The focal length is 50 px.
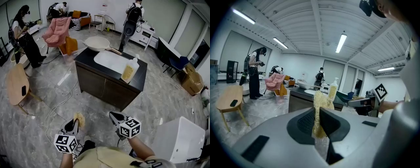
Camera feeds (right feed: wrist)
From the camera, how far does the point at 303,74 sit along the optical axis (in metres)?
3.415

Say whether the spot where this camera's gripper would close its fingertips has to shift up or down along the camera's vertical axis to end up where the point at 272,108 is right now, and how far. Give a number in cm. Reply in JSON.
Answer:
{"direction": "down", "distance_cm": 60.9}

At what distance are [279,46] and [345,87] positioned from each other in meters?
6.231

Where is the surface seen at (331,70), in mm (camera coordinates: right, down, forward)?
(1106, -894, 3487)

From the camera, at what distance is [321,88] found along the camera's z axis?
302.3 cm

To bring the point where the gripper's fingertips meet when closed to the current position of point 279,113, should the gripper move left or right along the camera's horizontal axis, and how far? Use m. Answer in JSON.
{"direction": "left", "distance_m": 0.899}

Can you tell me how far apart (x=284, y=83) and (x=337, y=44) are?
3907mm

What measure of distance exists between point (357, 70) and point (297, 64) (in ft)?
15.298

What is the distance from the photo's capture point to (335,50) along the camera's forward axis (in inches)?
99.79

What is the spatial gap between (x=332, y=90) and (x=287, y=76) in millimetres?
3934

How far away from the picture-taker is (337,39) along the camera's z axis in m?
1.644

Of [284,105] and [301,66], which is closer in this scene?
[284,105]

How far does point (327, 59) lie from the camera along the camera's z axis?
3.422 meters

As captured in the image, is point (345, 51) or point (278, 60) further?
point (278, 60)

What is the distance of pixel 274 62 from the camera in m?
3.490

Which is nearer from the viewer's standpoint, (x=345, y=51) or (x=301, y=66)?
(x=345, y=51)

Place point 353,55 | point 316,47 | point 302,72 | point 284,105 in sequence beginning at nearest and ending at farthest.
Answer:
point 284,105 < point 353,55 < point 316,47 < point 302,72

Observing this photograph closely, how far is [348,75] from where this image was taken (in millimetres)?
3309

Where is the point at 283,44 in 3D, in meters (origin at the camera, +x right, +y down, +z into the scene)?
(-1.919, -2.323, 2.200)

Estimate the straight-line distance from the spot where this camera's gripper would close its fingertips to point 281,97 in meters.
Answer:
1.625

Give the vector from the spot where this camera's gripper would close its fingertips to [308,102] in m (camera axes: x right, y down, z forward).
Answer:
(-0.110, 0.214, 0.533)

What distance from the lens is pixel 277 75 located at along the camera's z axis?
1.922 m

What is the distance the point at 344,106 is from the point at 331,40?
3.267 meters

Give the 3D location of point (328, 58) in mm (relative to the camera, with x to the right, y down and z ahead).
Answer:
(903, -1835, 3406)

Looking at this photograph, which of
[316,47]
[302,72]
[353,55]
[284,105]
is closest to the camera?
[284,105]

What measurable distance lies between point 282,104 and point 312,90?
114.5 cm
